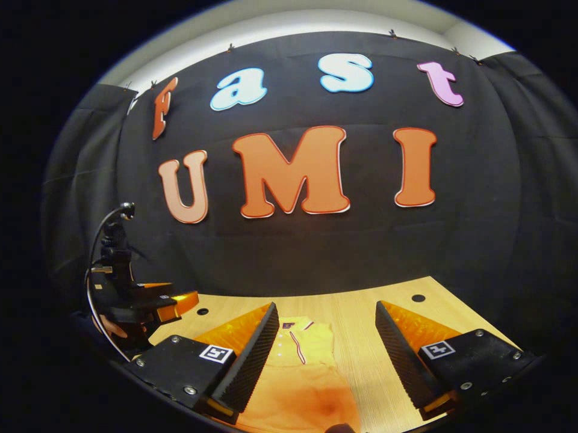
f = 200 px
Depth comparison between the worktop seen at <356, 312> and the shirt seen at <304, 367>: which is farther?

The worktop.

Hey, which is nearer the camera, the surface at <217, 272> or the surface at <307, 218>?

The surface at <307, 218>.

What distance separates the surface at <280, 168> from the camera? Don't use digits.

Fifty-five centimetres.

